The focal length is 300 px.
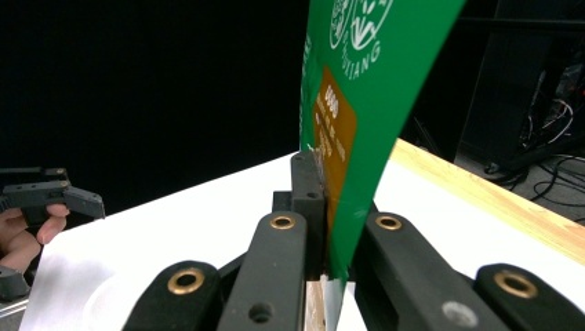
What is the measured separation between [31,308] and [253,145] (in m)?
0.899

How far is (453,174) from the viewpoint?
0.448 metres

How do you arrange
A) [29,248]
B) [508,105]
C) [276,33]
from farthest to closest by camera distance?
[508,105], [276,33], [29,248]

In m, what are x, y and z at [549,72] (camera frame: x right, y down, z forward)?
(1.141, -0.411, 1.318)

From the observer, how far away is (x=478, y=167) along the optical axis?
1475 millimetres

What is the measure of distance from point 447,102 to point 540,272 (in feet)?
3.733

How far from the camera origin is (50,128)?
0.864 metres

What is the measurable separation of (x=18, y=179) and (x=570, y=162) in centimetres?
209.5

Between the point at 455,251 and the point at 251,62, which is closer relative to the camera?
the point at 455,251

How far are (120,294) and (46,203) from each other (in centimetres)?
13.6

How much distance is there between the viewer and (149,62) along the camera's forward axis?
2.988ft

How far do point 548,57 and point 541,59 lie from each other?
5.49 inches

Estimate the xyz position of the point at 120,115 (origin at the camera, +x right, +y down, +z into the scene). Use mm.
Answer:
(-536, -157, 933)

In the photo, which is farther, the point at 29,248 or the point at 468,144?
the point at 468,144

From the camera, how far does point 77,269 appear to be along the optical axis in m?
0.353

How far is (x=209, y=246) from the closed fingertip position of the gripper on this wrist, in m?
0.289

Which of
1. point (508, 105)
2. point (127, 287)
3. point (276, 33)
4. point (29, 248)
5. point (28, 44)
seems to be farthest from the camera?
point (508, 105)

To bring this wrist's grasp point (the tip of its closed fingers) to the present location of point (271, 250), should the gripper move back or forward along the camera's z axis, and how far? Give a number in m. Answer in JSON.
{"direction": "back", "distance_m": 0.049}

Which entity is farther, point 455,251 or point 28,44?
point 28,44

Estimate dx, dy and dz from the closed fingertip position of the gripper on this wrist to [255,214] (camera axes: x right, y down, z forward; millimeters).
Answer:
(-58, 60, 295)

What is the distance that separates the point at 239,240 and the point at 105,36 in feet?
2.638

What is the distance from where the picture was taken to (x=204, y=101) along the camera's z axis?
102.9 cm

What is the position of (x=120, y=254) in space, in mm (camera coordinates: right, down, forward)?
(-210, 110, 366)

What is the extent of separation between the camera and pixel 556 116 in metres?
1.444

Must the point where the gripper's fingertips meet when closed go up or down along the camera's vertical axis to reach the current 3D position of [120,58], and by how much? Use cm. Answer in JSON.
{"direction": "up", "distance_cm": 32.0}

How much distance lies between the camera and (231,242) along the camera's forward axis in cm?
36.6

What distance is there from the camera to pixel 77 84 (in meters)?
0.856
